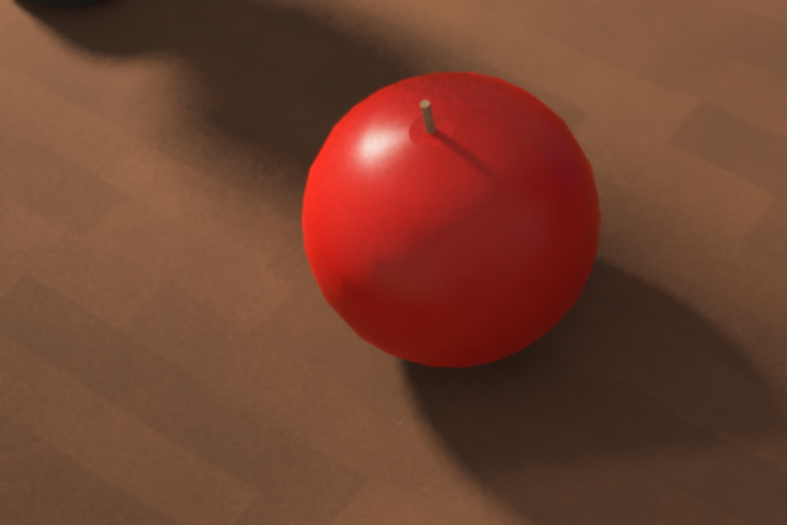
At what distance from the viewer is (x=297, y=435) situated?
53.1 cm

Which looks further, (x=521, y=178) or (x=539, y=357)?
(x=539, y=357)

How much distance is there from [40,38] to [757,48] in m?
0.236

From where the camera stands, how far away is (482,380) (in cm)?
53.2

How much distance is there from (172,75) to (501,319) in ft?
0.590

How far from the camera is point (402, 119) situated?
496mm

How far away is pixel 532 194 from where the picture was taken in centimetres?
48.7

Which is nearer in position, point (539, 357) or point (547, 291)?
point (547, 291)

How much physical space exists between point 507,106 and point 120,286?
0.142 metres

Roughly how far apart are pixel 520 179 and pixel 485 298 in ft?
0.103

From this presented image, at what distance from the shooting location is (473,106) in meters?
0.496

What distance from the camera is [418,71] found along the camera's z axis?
606 mm

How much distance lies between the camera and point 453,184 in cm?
48.3

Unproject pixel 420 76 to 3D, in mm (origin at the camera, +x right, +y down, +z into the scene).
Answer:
(7, -49, 513)

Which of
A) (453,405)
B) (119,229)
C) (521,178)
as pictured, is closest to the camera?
(521,178)

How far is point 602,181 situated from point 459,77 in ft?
0.254

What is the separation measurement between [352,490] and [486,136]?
103 millimetres

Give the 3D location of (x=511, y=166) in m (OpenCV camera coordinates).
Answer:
(0.030, -0.024, 0.487)

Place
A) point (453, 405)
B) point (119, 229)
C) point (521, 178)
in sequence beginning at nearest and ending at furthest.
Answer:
point (521, 178) → point (453, 405) → point (119, 229)

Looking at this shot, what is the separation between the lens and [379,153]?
49.2cm

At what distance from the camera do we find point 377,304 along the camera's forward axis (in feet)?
1.621

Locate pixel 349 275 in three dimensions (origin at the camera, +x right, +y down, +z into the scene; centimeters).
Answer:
(-1.1, 0.3, 49.5)
